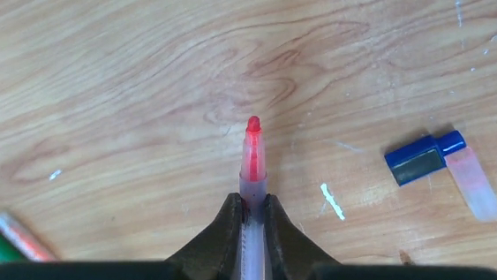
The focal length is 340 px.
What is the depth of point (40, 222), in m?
0.21
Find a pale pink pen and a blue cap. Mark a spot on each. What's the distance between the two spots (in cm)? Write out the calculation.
Pale pink pen: at (9, 227), depth ≈ 21.0 cm
Blue cap: at (419, 158), depth ≈ 15.2 cm
Gap across the image ≈ 23.0 cm
Depth gap = 21.0 − 15.2 = 5.8 cm
Distance = √(gap across the image² + depth gap²) = √(23.0² + 5.8²) = 23.7 cm
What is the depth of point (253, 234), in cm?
14.7
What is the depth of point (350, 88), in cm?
15.2
